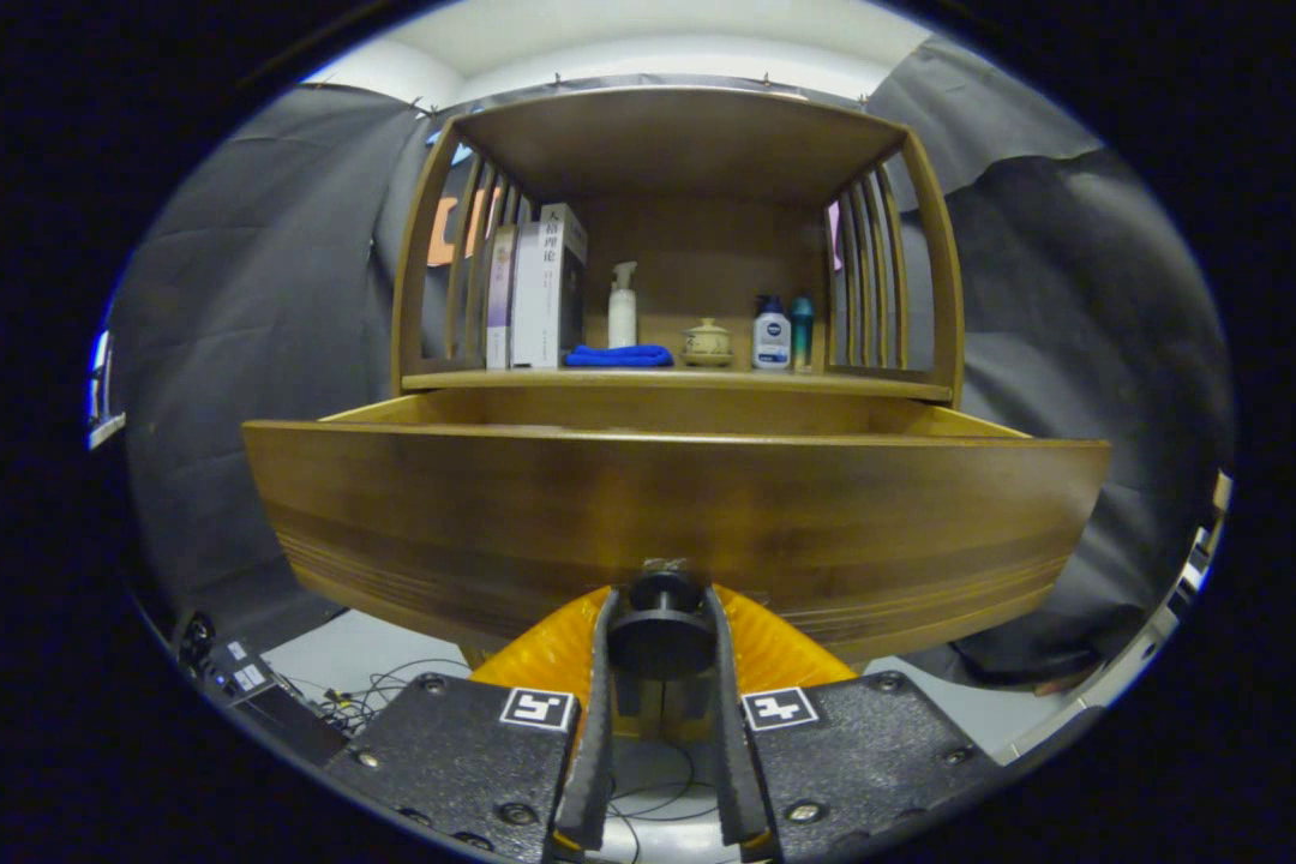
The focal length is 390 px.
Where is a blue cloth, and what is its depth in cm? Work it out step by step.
Position in the image: (643, 355)
Endpoints: (568, 355), (671, 357)
Size in pixels = sqrt((671 - 568)**2 + (357 - 355)**2) = 103 px
True size ~ 13.7 cm
Depth = focal length * true size / size in pixels = 390 * 13.7 / 103 = 51.9 cm
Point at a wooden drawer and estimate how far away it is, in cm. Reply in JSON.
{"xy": [468, 502], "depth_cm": 13.0}
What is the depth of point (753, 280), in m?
0.598
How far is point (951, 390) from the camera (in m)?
0.287
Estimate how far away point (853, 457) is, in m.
0.129
